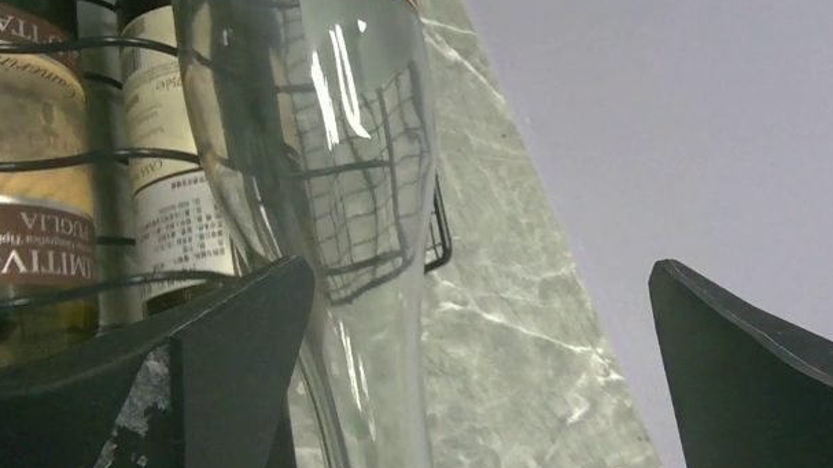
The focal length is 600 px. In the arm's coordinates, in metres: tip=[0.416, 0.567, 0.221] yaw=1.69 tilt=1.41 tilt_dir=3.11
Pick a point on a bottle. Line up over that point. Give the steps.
Bottle: pixel (2, 240)
Where the gripper would land: (191, 383)
Offset right in the picture ~ -0.090 m
Offset up in the picture ~ 0.022 m
Picture right, in the arm's axes = (cos(yaw), sin(yaw)) = (cos(1.69), sin(1.69)) = (-0.119, 0.993)
Picture up, in the arm's axes = (-sin(yaw), cos(yaw)) = (-0.993, -0.119)
Move = offset right * picture right + offset up * picture up = -0.090 * (-0.119, 0.993) + 0.022 * (-0.993, -0.119) = (-0.011, -0.092) m
Goal = tip + move = (0.416, 0.567) + (-0.011, -0.092) = (0.405, 0.475) m
Distance to move = sqrt((-0.011)**2 + (-0.092)**2) = 0.093 m
Already lined up (within 0.02 m)? 0.093 >= 0.02, so no
